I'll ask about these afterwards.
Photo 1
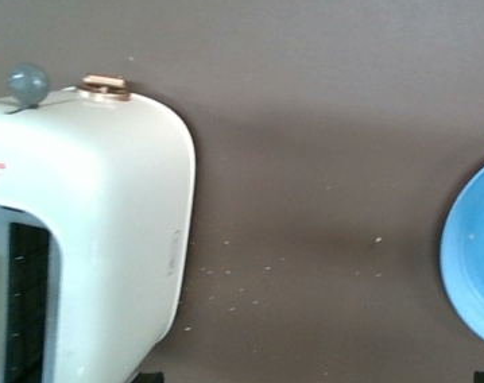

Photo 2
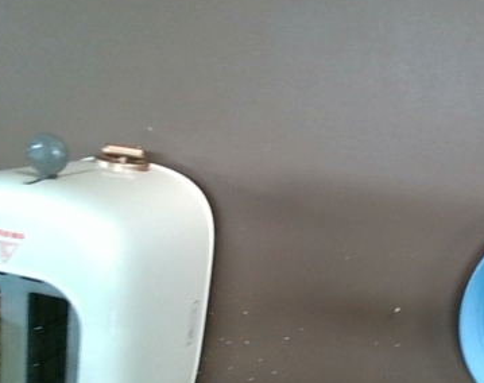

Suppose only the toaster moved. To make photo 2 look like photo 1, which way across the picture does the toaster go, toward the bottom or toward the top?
Toward the top.

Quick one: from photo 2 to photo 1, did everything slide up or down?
Up.

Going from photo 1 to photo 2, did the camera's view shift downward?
No.

